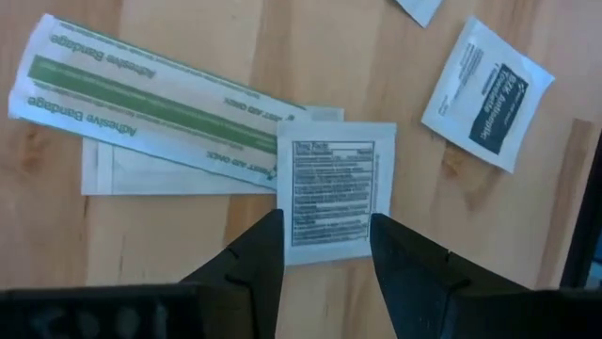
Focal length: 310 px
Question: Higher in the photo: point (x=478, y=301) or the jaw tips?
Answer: the jaw tips

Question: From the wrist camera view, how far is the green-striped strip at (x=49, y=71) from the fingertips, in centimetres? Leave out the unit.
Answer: 10.3

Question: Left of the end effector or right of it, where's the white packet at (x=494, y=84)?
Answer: right

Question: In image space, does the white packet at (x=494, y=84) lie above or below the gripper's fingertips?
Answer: above

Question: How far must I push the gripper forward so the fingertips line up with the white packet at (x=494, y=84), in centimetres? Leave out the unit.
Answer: 4.6

